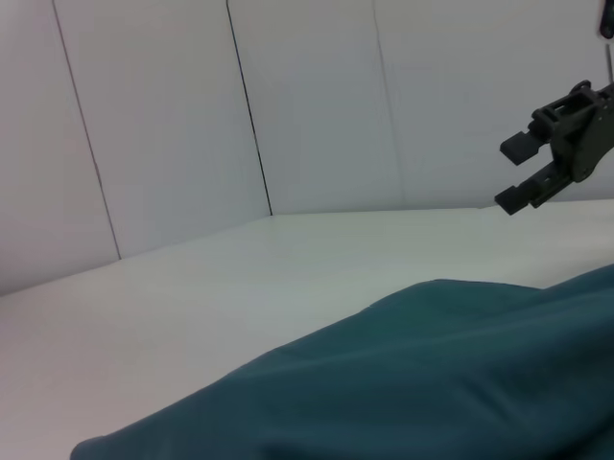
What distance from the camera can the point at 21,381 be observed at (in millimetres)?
549

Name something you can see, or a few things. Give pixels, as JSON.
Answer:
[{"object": "teal fabric", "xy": [403, 384]}]

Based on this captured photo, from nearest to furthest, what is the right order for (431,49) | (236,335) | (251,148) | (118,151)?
(236,335), (431,49), (118,151), (251,148)

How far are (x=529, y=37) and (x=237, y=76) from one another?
674 mm

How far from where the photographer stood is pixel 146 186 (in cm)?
119.3

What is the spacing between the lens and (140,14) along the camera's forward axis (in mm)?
1200

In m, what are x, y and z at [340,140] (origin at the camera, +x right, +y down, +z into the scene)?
(0.080, -0.191, 1.191)

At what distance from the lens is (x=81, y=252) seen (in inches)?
43.60

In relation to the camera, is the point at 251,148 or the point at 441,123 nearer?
the point at 441,123

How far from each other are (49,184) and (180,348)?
2.168 feet

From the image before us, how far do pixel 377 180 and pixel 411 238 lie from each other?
0.325 metres

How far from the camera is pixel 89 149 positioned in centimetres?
112.5

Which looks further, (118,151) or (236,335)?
(118,151)

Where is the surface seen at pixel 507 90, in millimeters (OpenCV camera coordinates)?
(320, -223, 915)

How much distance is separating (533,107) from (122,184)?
0.761m

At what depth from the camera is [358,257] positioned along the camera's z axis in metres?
0.783

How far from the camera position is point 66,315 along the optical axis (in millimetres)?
783

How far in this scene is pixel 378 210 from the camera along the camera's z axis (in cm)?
116.1
